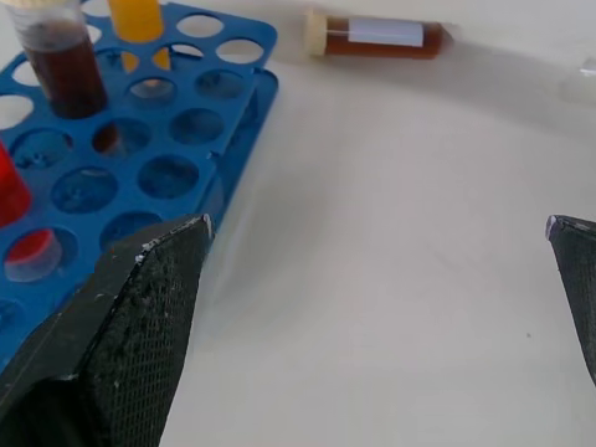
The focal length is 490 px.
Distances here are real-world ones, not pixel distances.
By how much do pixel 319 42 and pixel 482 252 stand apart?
185 mm

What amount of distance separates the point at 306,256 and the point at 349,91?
0.469 feet

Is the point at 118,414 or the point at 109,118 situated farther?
the point at 109,118

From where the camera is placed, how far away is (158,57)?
0.956ft

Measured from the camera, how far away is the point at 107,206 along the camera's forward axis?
0.22 metres

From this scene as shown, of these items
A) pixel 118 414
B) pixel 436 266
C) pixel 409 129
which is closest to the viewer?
pixel 118 414

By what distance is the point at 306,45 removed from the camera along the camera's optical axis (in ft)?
1.15

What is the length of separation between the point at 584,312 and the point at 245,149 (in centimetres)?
23.5

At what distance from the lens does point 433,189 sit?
29.3cm

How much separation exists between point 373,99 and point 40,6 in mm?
210

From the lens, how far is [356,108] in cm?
33.3

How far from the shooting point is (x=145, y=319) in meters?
0.07

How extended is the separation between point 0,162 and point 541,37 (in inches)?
16.22

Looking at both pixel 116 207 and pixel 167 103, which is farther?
pixel 167 103

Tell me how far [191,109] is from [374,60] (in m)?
0.17

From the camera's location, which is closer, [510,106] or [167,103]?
[167,103]

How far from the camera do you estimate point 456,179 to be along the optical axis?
0.30 meters

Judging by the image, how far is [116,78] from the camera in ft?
0.89

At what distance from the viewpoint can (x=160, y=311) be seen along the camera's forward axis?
0.08 meters

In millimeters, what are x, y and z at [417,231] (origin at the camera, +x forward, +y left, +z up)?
(273, -68, -4)

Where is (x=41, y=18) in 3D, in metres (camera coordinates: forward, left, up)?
(0.204, 0.106, 0.085)

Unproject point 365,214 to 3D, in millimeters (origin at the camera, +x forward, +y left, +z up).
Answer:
(278, -39, 6)

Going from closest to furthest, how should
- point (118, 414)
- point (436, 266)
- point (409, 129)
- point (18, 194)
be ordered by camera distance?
point (118, 414) < point (18, 194) < point (436, 266) < point (409, 129)
